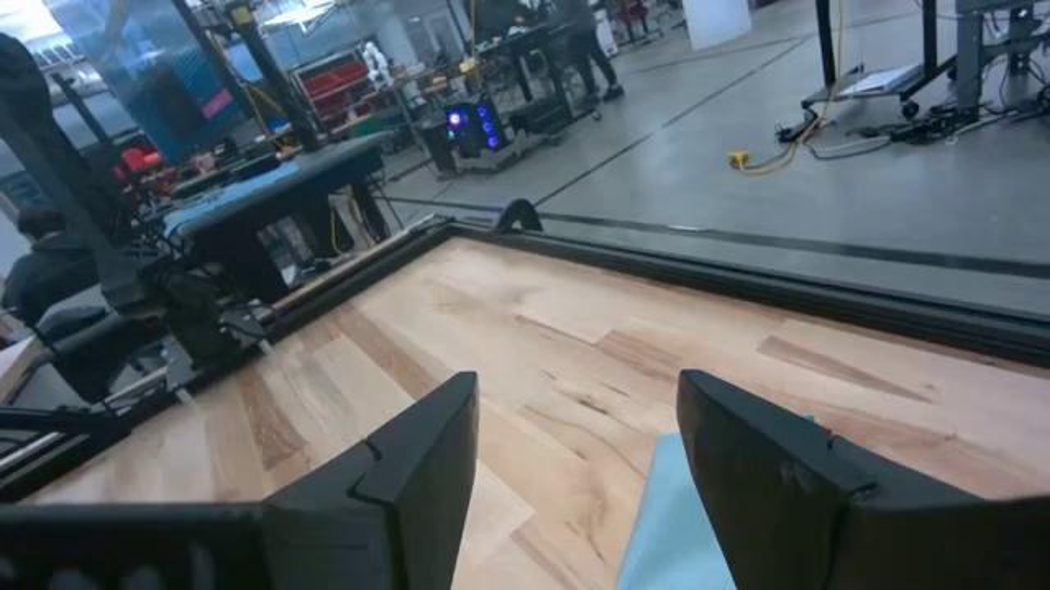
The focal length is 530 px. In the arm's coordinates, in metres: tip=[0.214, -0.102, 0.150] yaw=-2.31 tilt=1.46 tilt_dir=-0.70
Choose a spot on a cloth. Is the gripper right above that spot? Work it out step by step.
Cloth: at (673, 558)
Going straight down, the gripper lands: below the image
Offset right in the image ≈ 0.006 m
Offset up in the image ≈ 0.072 m
Image right, in the arm's axes = (cos(yaw), sin(yaw)) = (cos(-2.31), sin(-2.31)) = (-0.674, -0.739)
Image up, in the arm's axes = (-sin(yaw), cos(yaw)) = (0.739, -0.674)
Move = offset right * image right + offset up * image up = 0.006 * (-0.674, -0.739) + 0.072 * (0.739, -0.674) = (0.049, -0.053) m
Goal = tip + move = (0.214, -0.102) + (0.049, -0.053) = (0.263, -0.155) m
Distance to move = sqrt(0.049^2 + (-0.053)^2) = 0.072 m
Lined up (within 0.02 m)? 0.072 >= 0.02, so no
